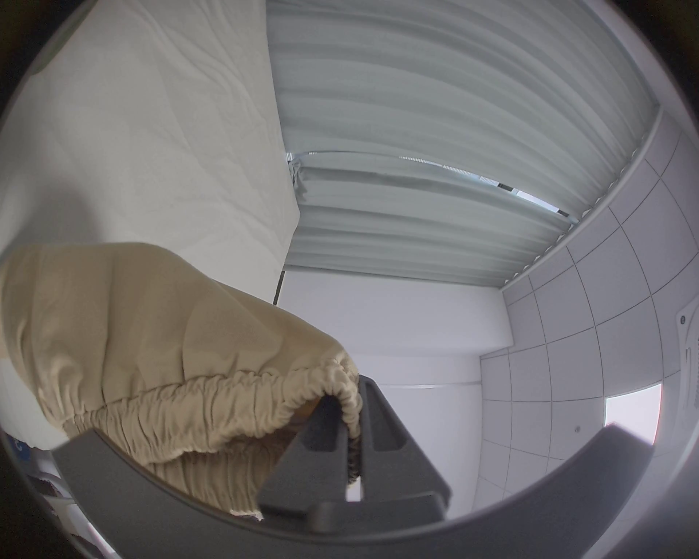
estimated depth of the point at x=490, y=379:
2.09 m
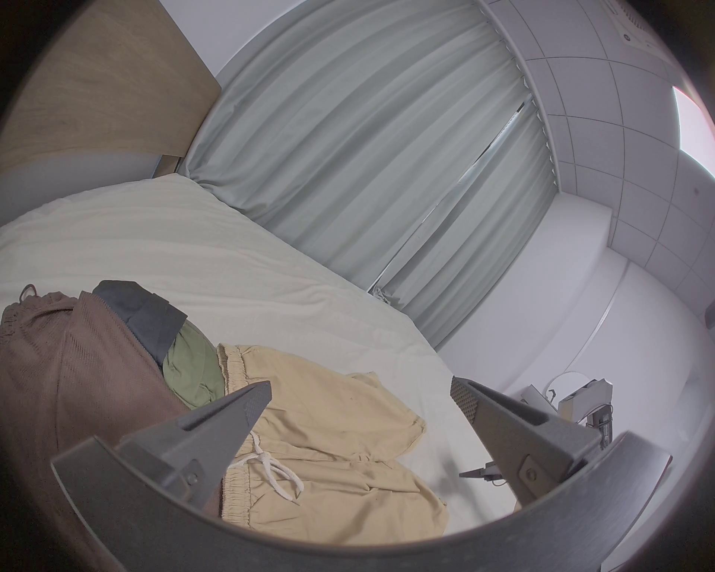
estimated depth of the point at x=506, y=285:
1.89 m
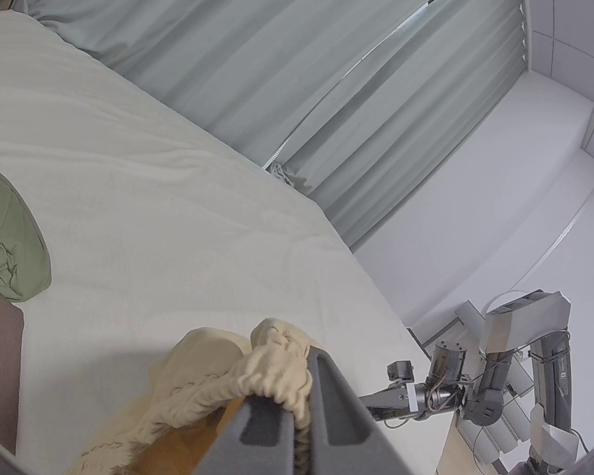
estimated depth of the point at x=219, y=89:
0.98 m
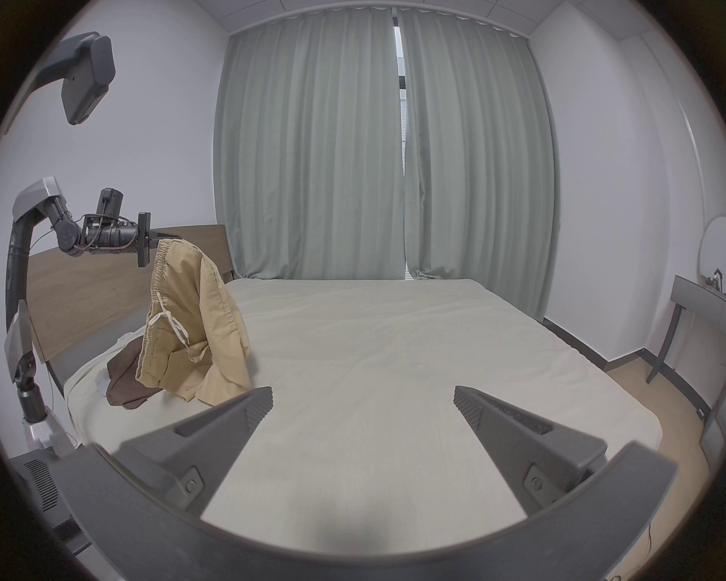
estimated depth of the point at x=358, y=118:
1.11 m
